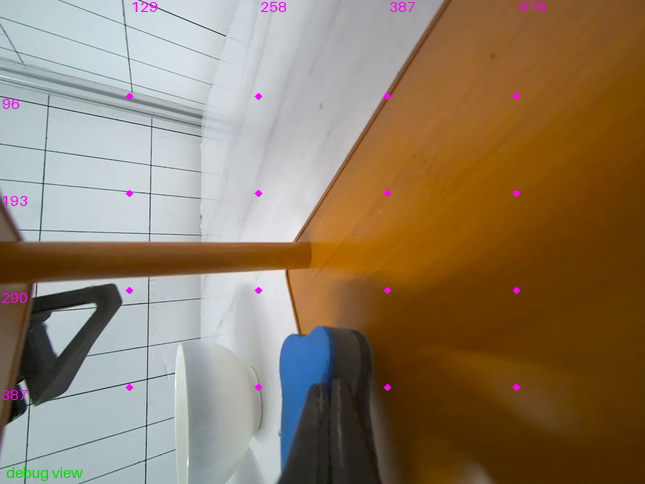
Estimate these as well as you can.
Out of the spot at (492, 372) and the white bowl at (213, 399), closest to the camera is the spot at (492, 372).
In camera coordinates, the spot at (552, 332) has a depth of 2.7 in.
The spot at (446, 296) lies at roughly 3.7 in from the camera.
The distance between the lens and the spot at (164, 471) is 22.8 in.
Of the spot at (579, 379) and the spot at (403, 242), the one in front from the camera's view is the spot at (579, 379).
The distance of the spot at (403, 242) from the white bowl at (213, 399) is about 7.9 in.
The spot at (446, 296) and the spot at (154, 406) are 27.3 in apart.
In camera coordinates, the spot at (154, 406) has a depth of 23.0 in.
